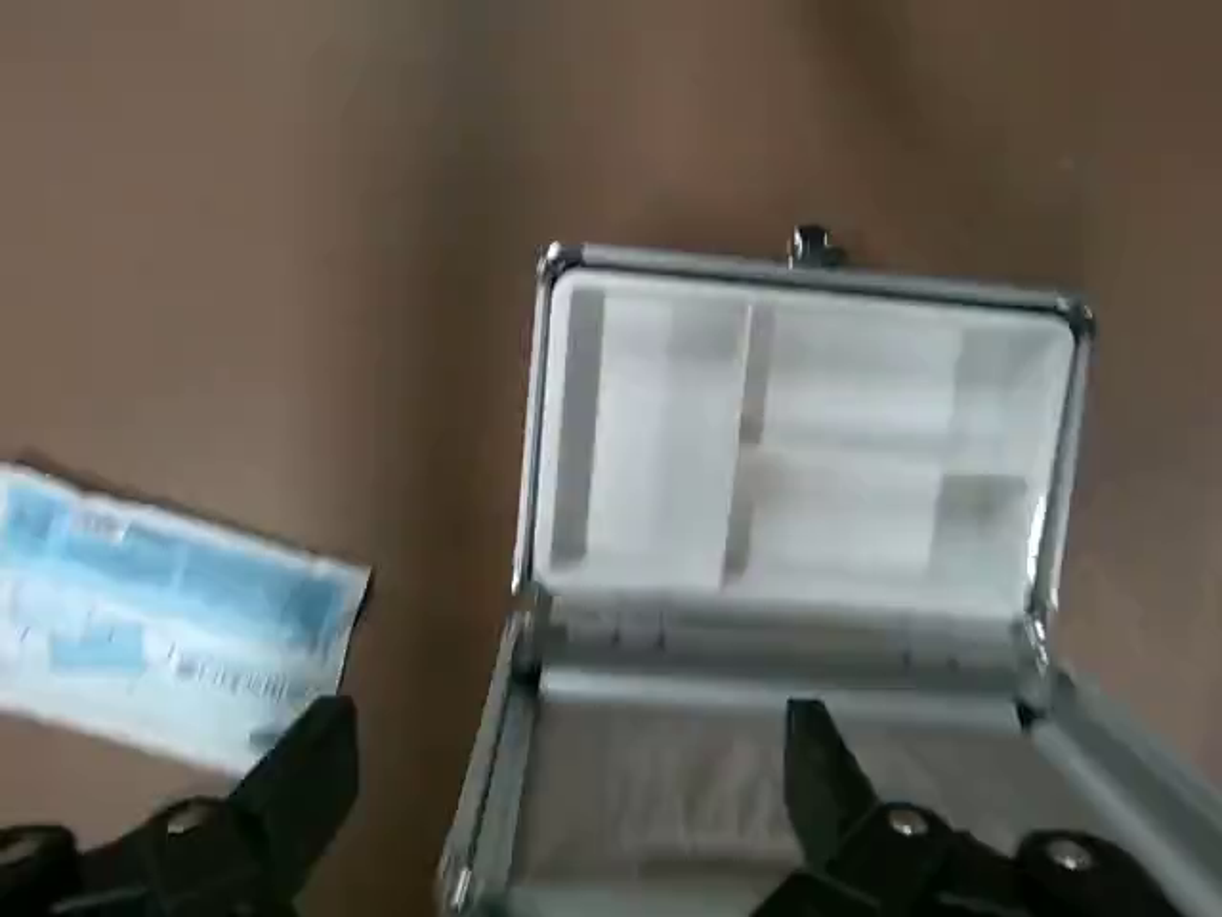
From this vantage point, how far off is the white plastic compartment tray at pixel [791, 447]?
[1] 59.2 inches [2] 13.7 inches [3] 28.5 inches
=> 2
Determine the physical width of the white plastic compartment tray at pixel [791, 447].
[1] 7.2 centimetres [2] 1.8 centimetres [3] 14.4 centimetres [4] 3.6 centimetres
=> 3
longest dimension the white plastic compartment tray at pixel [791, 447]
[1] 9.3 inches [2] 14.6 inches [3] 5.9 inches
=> 1
